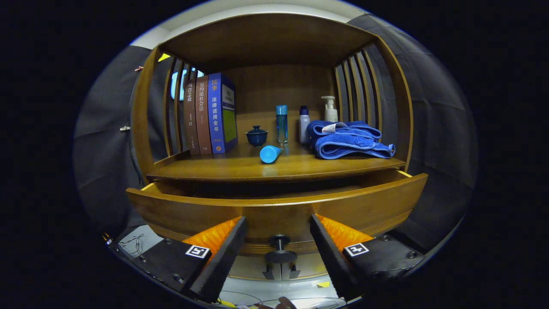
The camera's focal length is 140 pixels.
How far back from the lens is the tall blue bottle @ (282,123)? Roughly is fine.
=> 0.42 m.
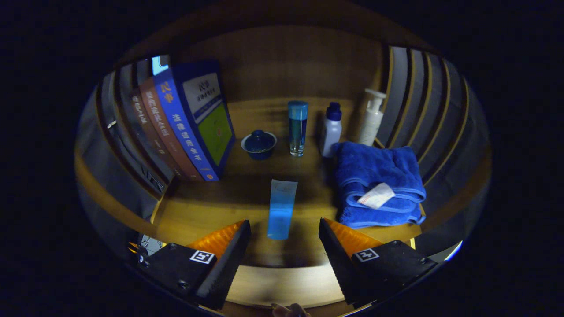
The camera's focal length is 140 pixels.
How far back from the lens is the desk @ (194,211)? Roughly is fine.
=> 0.23 m.
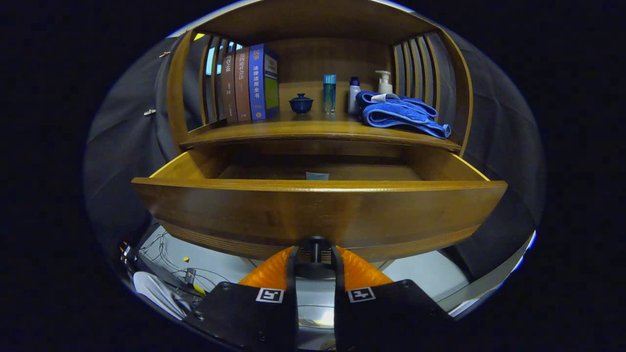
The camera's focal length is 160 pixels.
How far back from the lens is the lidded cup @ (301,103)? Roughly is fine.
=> 0.39 m.
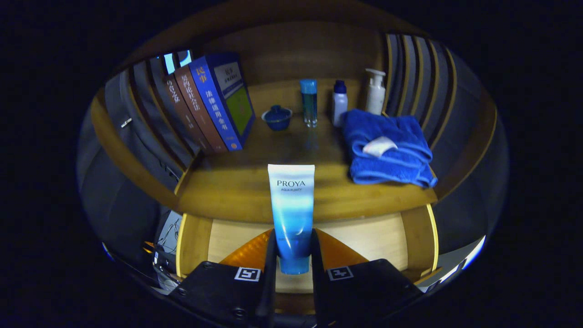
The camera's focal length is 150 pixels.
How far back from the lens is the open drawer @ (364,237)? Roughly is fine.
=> 0.27 m.
